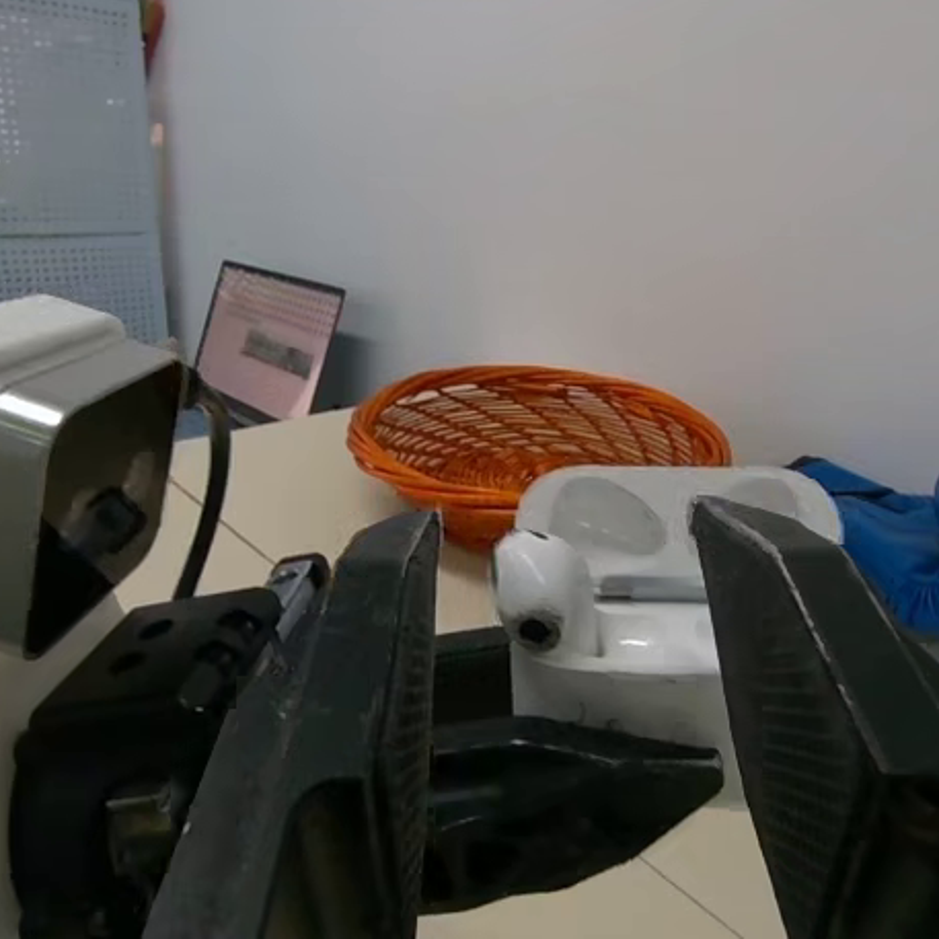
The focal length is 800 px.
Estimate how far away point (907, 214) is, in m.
0.59
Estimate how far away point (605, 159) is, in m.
0.76
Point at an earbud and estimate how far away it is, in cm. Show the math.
Pixel: (537, 570)
Endpoints: (534, 532), (552, 650)
Size in the image = √((552 − 534)² + (650 − 532)²) = 119 px
Physical size ≈ 1.8 cm
Depth = focal length × physical size / size in the image = 800 × 1.8 / 119 = 12.1 cm
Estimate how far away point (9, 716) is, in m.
0.12
